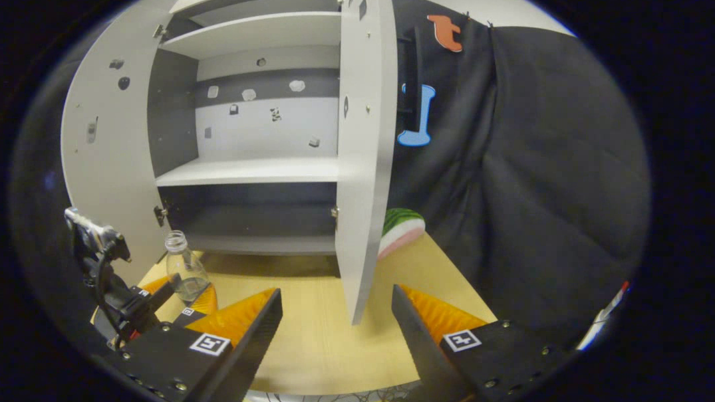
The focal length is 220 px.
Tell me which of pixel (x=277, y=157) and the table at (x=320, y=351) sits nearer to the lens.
the table at (x=320, y=351)
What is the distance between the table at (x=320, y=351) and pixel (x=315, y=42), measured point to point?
around 0.968m
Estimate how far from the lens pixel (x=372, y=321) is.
around 0.420m
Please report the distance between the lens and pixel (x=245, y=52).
around 0.473m
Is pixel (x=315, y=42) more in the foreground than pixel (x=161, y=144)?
no
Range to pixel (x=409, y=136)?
around 0.768m
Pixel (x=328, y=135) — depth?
around 0.670m
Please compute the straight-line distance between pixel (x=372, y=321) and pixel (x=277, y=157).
around 0.594m
